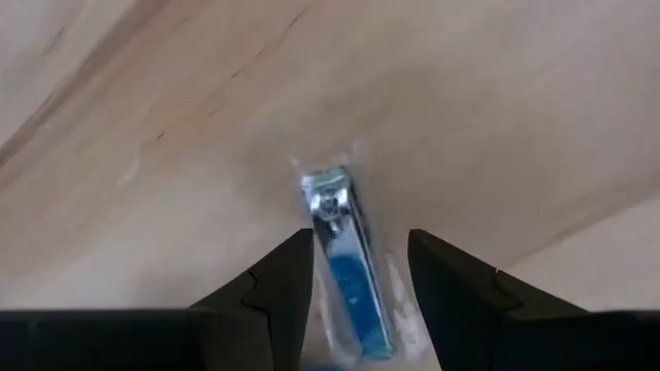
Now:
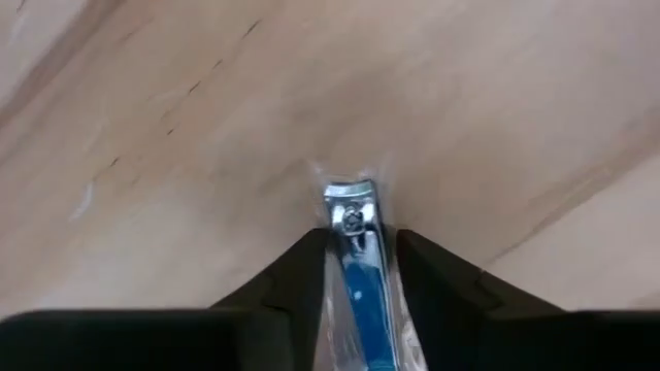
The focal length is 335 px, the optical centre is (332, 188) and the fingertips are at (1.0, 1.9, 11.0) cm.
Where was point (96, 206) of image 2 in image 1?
[141, 173]
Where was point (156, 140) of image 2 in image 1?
[198, 120]
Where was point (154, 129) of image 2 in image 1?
[197, 109]
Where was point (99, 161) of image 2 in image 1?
[147, 134]
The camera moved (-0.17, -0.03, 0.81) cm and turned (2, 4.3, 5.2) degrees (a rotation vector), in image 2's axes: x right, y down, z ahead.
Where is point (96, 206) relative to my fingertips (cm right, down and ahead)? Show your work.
In image 1: (141, 173)
Lens distortion: small, but the parallax is too slight for a reliable depth
Estimated depth: about 10.0 cm
Right of the camera = (x - centre x) * depth / focal length = (96 - 332) * 10.0 / 335 = -7.0 cm
Down from the camera = (y - centre y) * depth / focal length = (206 - 188) * 10.0 / 335 = 0.5 cm
From the fingertips = (right, down, depth) - fingertips = (-7.0, 0.5, 10.0) - (1.0, 1.9, 11.0) = (-8.0, -1.4, -1.0) cm
If I closed now, would that point be between the fingertips? no
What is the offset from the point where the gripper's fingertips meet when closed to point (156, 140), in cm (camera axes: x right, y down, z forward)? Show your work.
In image 1: (198, 120)
Lens distortion: small
Without the rotation = (198, 120) rotated by (-2, -4.3, -5.2) degrees = (163, 144)
Parallax in x = 163 - 156 = 7 px, too small to triangulate
Estimated depth: about 9.4 cm
Right of the camera = (x - centre x) * depth / focal length = (156 - 332) * 9.4 / 335 = -4.9 cm
Down from the camera = (y - centre y) * depth / focal length = (140 - 188) * 9.4 / 335 = -1.3 cm
From the fingertips = (right, down, depth) - fingertips = (-4.9, -1.3, 9.4) - (1.0, 1.9, 11.0) = (-5.9, -3.2, -1.6) cm
If I closed now, would that point be between the fingertips? no
